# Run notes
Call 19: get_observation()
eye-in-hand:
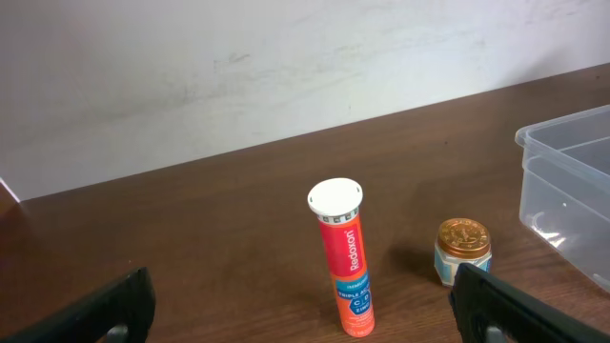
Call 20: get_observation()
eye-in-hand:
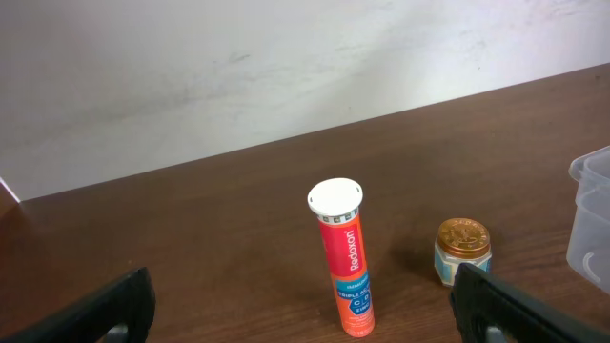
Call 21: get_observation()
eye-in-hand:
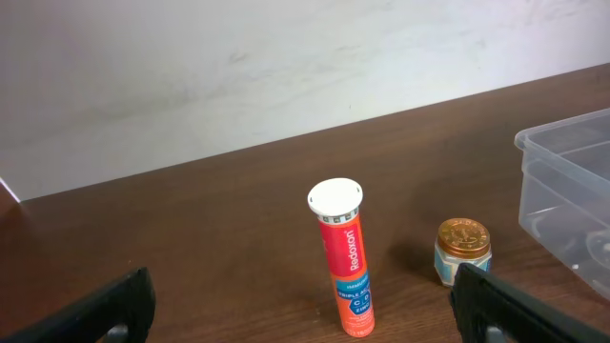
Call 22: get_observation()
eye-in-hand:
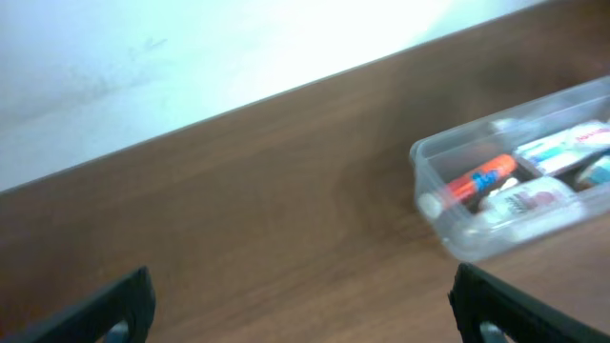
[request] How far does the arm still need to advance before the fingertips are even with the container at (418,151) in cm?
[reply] 26.3
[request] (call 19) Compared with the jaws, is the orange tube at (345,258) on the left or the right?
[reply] right
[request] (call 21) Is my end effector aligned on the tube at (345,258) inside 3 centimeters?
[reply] no
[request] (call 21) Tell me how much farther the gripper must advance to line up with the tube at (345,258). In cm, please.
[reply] 8.1
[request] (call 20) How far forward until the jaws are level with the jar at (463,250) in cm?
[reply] 11.6
